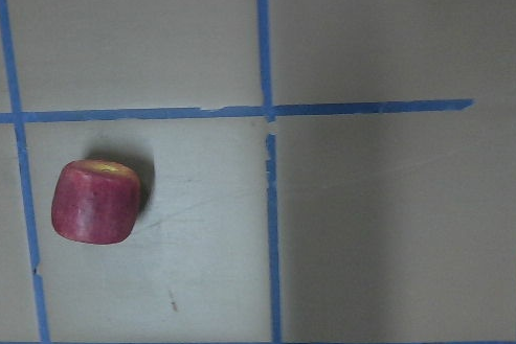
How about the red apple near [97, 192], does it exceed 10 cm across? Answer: No
